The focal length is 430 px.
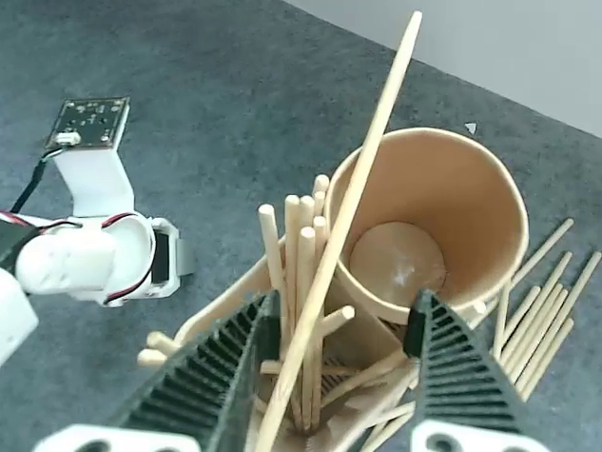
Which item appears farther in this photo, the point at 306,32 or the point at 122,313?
the point at 306,32

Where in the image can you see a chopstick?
[363,179]

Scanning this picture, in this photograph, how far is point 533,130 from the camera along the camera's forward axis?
40.6 cm

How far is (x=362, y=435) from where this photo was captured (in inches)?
11.73

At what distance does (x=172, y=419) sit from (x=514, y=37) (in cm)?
40.2

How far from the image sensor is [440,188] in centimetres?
21.3

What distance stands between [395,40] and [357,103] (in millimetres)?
79

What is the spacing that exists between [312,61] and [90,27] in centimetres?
26.4

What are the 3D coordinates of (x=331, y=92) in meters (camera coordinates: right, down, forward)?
(0.031, -0.137, 0.440)

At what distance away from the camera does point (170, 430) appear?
81mm

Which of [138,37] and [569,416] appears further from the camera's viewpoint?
[138,37]

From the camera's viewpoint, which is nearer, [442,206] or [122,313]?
[442,206]

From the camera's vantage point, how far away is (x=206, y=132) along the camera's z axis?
0.42 meters

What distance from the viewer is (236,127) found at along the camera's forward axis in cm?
42.6

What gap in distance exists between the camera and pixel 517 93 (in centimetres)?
40.8

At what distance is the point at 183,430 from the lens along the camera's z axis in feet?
0.27

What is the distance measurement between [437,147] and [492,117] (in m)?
0.27

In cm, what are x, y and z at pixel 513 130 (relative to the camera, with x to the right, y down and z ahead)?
(20.3, -9.1, 40.7)
